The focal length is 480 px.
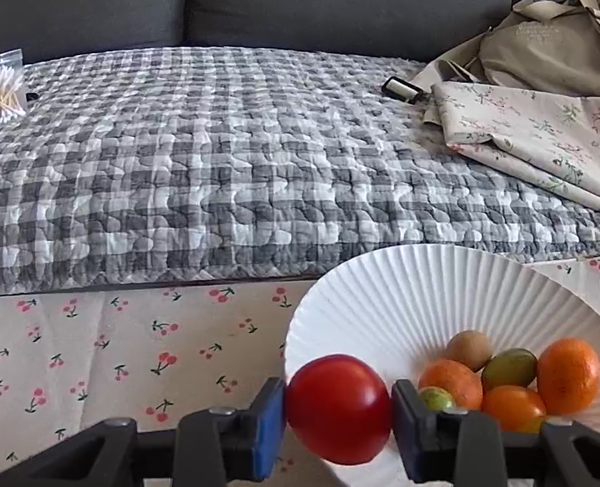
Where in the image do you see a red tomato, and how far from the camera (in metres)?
(338, 411), 0.136 metres

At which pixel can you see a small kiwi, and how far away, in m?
(468, 350), 0.265 m

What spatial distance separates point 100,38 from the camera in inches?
28.60

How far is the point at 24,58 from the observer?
0.708 metres

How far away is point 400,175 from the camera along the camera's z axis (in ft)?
1.275

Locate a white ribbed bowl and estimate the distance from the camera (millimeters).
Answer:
[475,295], 307 millimeters

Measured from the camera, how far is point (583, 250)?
36.6cm

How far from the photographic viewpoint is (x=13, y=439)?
230 mm

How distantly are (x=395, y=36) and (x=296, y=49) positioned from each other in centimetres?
16.7

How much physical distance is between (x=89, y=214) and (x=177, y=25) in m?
0.568

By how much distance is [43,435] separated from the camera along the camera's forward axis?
235mm

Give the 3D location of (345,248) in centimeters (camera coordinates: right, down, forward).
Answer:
(3.4, 0.3, 35.4)

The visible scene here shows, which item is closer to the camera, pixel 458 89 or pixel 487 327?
pixel 487 327

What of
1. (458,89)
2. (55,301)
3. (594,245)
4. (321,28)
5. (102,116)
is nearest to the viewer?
(55,301)

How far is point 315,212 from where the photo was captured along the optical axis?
361mm

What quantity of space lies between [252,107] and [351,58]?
34.0 centimetres

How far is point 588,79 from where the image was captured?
1.834ft

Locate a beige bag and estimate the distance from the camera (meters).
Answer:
[571,39], 0.600 meters

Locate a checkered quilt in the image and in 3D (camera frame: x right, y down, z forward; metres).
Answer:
[186,180], at (-0.088, -0.049, 0.363)

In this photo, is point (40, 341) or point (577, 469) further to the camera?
point (40, 341)

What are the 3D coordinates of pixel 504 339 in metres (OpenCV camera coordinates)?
(0.133, 0.062, 0.288)

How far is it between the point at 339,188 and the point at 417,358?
6.05 inches
